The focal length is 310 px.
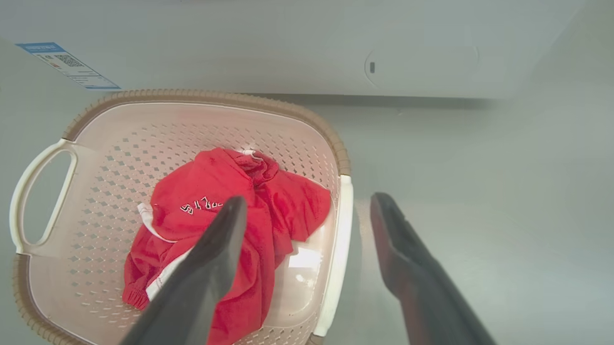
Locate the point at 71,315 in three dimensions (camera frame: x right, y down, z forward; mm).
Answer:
(-200, 122, 253)

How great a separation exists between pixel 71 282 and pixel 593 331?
0.47m

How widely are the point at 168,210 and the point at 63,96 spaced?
0.31 m

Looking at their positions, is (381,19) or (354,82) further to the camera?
(354,82)

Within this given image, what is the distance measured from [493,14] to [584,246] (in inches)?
9.27

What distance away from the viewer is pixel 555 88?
330 mm

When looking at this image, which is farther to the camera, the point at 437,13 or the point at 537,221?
the point at 537,221

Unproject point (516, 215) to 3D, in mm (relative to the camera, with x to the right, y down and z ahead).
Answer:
(207, 43, 305)

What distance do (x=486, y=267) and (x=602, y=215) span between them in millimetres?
119

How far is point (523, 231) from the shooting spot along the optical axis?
11.84 inches

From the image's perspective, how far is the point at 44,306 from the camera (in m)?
0.24

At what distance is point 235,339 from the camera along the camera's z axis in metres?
0.26

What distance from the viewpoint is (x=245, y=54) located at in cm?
29.3

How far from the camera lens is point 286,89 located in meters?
0.35

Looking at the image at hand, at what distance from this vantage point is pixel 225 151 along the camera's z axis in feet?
1.06

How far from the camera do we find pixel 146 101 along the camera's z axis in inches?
11.00

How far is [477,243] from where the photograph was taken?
30.5cm

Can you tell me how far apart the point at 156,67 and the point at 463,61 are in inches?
11.97

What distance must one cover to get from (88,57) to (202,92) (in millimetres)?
160

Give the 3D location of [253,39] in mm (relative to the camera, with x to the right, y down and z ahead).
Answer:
(-47, -116, 269)
